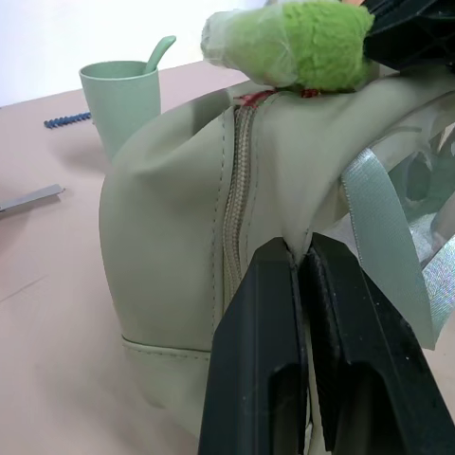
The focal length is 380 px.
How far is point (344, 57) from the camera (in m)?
0.112
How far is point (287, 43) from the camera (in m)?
0.109
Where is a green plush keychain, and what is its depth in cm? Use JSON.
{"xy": [300, 45], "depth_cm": 10.9}
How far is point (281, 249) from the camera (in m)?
0.091
